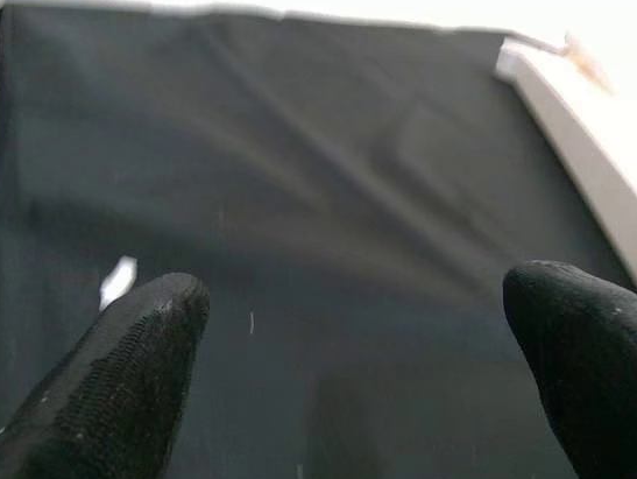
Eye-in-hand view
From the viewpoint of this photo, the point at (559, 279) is 9 centimetres away.
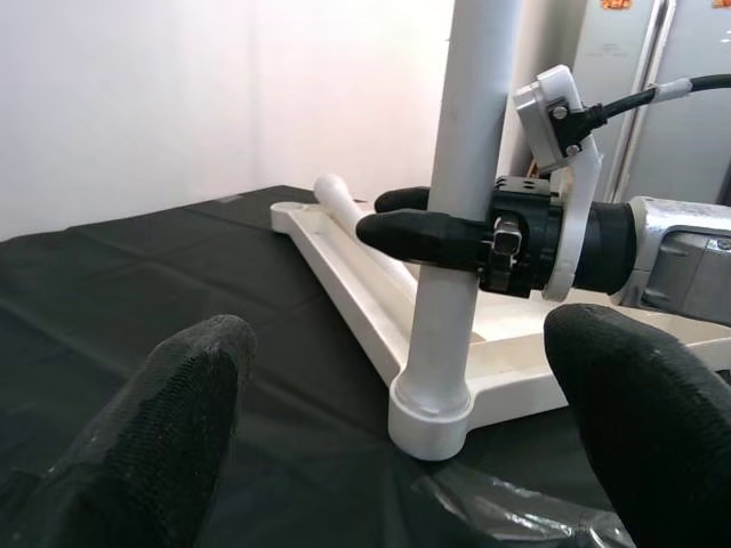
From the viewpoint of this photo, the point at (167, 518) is 6 centimetres away.
